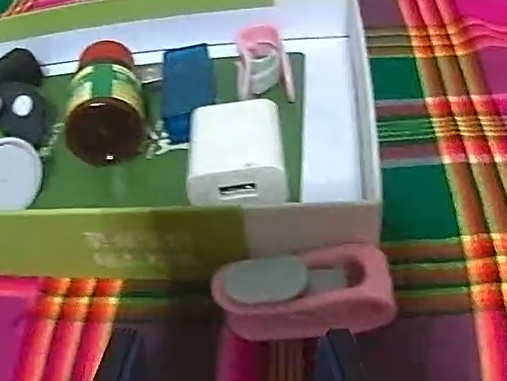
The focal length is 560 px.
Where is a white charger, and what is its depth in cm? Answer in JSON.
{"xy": [237, 151], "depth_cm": 18.5}
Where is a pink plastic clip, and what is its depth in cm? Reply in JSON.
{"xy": [257, 45], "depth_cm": 23.8}
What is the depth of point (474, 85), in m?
0.221
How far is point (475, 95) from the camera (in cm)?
21.7
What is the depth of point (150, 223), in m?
0.156
